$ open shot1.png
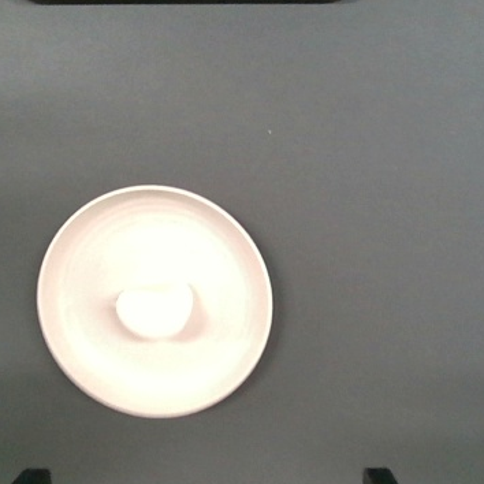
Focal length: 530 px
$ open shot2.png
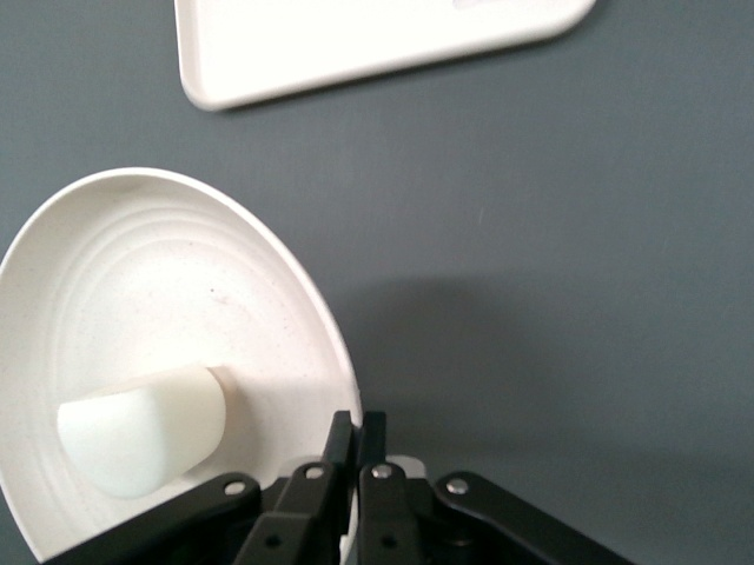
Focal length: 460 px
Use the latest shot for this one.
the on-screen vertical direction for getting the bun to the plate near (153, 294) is up
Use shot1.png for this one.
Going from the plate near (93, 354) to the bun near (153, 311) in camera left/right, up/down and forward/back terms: 0.06 m to the right, 0.04 m up and 0.04 m back.
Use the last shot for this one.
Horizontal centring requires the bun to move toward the right.
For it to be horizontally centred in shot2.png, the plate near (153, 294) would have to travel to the right.
